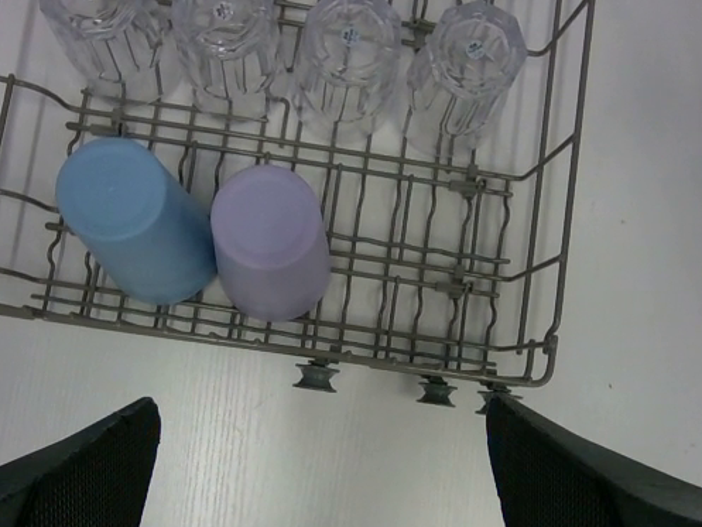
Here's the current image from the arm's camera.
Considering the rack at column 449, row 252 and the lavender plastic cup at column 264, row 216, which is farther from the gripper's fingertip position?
rack
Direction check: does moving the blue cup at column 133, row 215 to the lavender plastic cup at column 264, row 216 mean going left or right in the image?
right
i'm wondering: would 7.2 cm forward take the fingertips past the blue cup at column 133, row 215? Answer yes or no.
No
